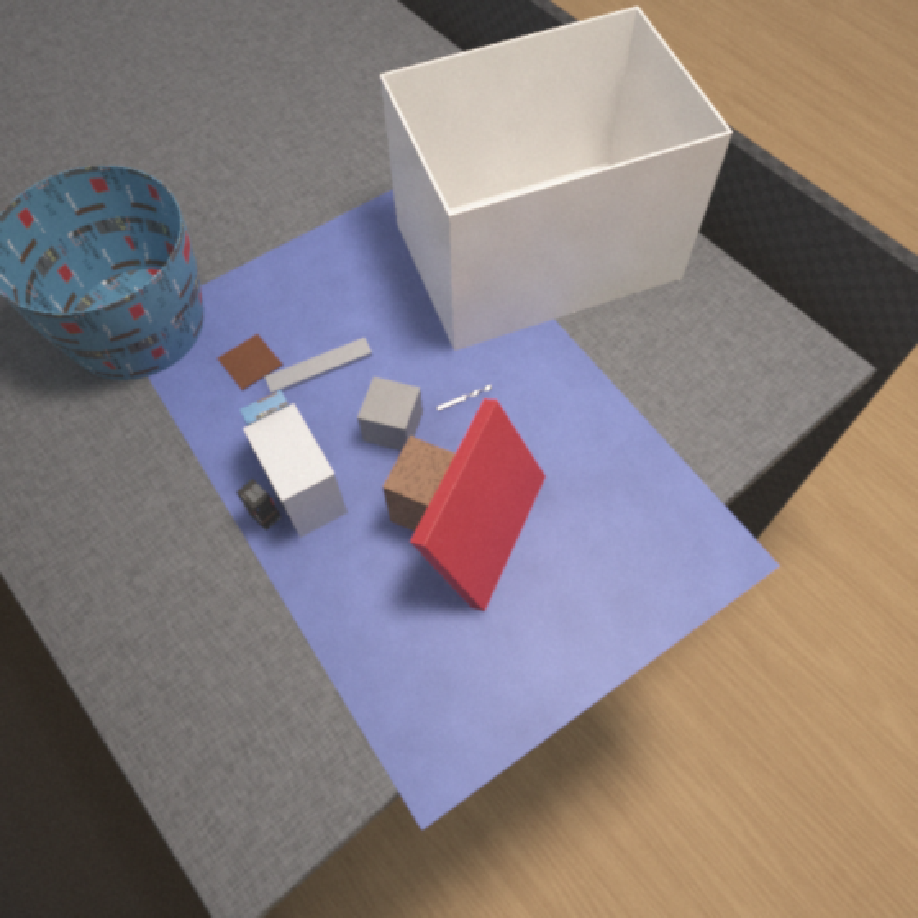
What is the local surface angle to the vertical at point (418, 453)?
Around 90 deg
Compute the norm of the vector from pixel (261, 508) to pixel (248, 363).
Around 217 millimeters
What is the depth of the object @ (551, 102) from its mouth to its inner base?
Around 220 millimeters
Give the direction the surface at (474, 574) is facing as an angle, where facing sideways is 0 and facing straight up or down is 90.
Around 27 deg
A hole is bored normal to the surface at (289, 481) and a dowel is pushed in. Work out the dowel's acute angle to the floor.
Around 90 deg
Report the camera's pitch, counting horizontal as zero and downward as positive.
Around 63 deg
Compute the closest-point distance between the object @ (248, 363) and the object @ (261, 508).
Around 146 millimeters
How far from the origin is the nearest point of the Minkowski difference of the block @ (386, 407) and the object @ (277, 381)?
Around 61 millimeters
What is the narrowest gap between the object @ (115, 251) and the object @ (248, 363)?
Around 35 millimeters
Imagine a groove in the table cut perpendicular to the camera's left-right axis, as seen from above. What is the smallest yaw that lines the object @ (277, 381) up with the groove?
Around 66 deg
